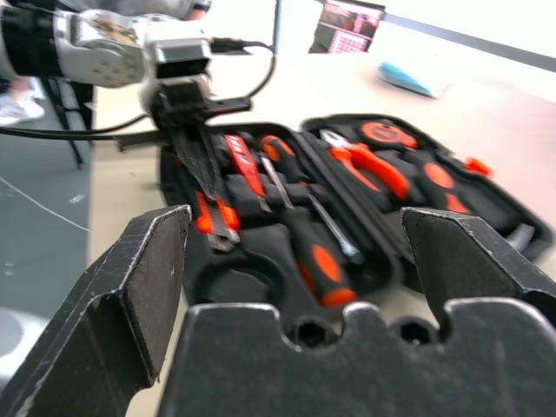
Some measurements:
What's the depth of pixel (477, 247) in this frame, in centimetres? Roughly 6.7 centimetres
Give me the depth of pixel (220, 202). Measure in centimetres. Roughly 27.0 centimetres
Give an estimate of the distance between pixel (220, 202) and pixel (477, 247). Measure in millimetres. Roughly 219 millimetres
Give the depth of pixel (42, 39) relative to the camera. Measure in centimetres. Roughly 29.1 centimetres
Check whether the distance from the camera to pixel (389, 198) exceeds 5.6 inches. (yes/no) Yes
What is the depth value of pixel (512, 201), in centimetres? Roughly 30.6 centimetres
